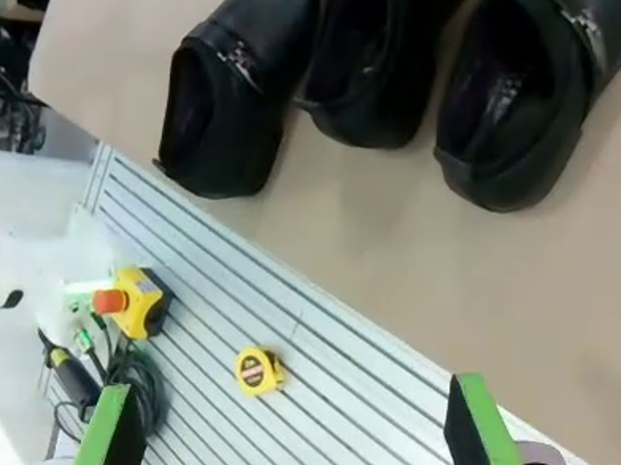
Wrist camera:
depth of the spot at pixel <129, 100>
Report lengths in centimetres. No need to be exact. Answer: Roughly 67 centimetres
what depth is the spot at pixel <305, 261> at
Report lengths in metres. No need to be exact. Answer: Roughly 0.50 metres
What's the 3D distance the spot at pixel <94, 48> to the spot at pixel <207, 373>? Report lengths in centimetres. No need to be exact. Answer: Roughly 48 centimetres
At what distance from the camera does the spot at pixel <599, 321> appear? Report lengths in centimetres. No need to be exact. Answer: Roughly 34 centimetres
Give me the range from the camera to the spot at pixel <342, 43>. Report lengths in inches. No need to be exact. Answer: Roughly 15 inches
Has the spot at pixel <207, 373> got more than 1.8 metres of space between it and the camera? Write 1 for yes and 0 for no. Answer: 0
